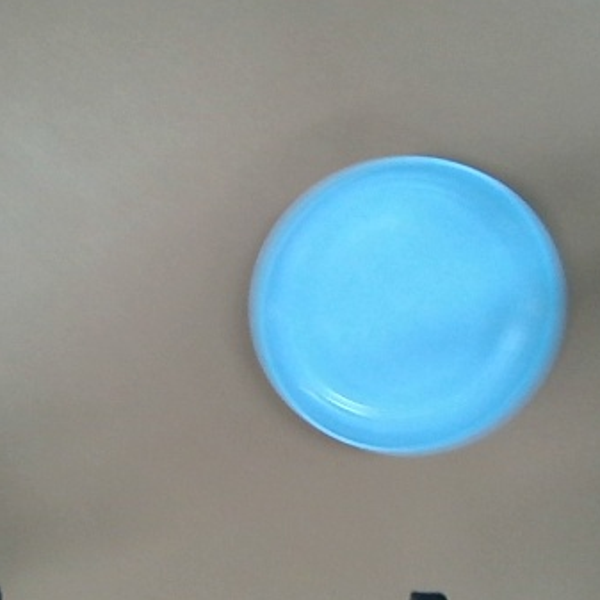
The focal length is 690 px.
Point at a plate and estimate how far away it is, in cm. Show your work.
Location: (408, 289)
Edge pixels: (250, 305), (565, 305)
Size in pixels = 565 − 250 = 315 px
Physical size ≈ 20.7 cm
Depth = focal length × physical size / size in pixels = 690 × 20.7 / 315 = 45.3 cm
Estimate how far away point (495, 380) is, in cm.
47.5
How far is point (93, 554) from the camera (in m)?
0.557
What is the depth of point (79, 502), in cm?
54.5
